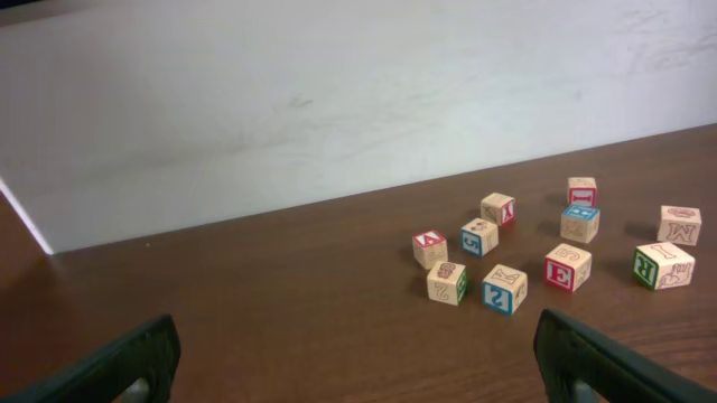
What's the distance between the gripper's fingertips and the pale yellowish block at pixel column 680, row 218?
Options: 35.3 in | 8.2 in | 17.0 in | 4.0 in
17.0 in
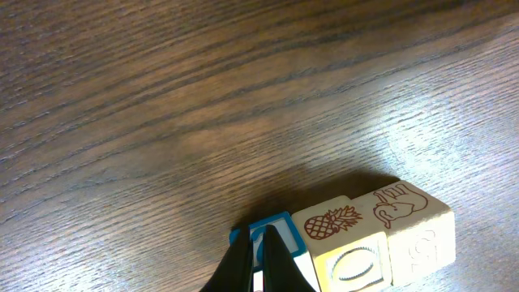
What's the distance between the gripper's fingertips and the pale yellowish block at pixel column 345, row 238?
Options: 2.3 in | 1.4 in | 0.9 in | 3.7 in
1.4 in
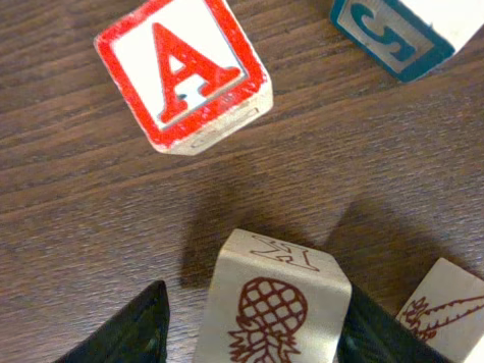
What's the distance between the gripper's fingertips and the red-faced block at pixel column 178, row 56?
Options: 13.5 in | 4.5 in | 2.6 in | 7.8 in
2.6 in
